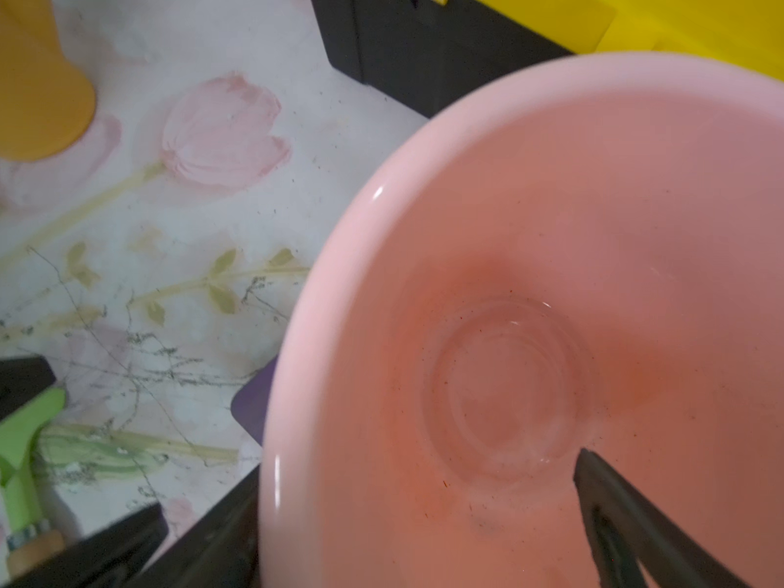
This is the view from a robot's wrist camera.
the wooden handle located at (46, 544) sideways distance from gripper	Left 0.239 meters.
wrist frame vert delta from the gripper axis to the wooden handle located at (46, 544)	Down 0.139 meters.
